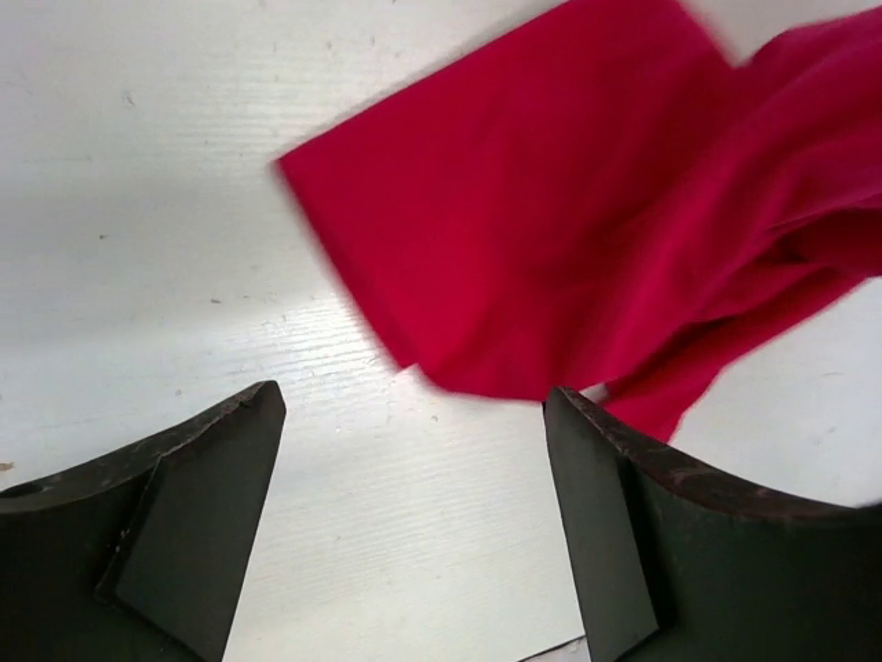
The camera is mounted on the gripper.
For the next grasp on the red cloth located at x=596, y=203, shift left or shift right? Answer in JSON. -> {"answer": "right"}
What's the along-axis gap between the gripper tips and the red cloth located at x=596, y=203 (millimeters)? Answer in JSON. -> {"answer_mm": 147}
